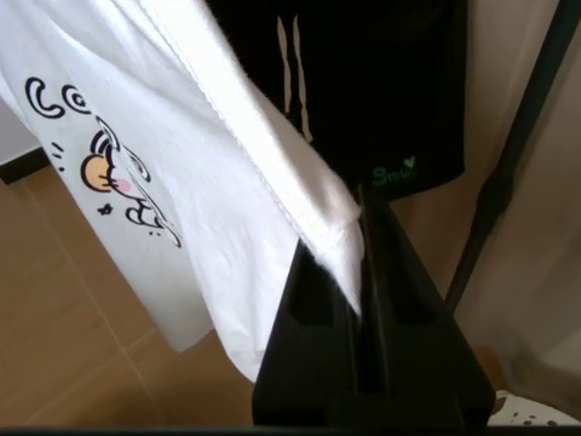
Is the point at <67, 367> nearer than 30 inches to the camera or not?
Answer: no
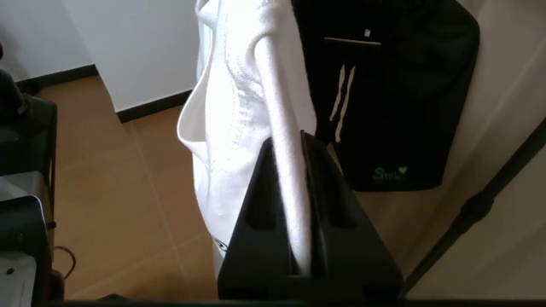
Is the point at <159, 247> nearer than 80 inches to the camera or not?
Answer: yes
